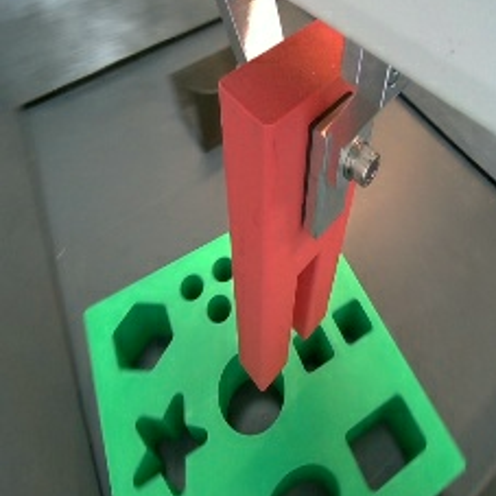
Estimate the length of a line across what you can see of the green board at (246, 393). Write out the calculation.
True size ≈ 24.2 cm
Endpoints: (102, 417), (406, 368)
Apparent size = √((406 − 102)² + (417 − 368)²) = 308 px
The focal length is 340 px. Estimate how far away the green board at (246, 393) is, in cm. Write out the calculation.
Distance from the camera = focal length × true size / apparent size = 340 × 24.2 / 308 = 26.7 cm
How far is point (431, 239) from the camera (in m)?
0.39
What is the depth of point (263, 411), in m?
0.31
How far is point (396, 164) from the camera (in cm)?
44.7
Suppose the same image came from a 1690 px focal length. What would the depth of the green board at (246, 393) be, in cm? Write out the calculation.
Distance from the camera = focal length × true size / apparent size = 1690 × 24.2 / 308 = 132.8 cm
